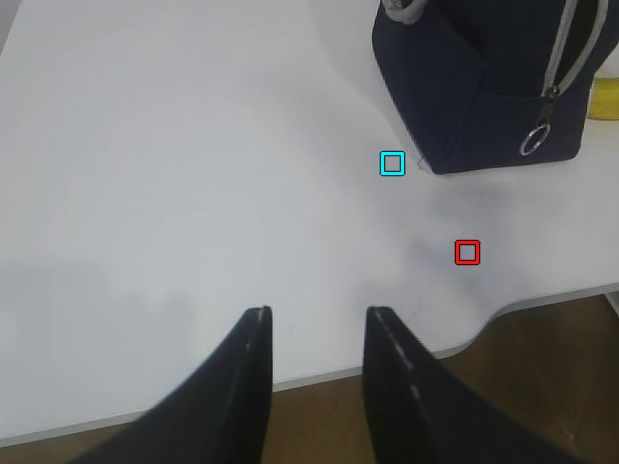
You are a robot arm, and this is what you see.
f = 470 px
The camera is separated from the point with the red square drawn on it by 0.410 m.
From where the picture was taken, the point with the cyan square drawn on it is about 0.476 m away.
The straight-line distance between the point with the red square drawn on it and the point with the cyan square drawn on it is 0.119 m.
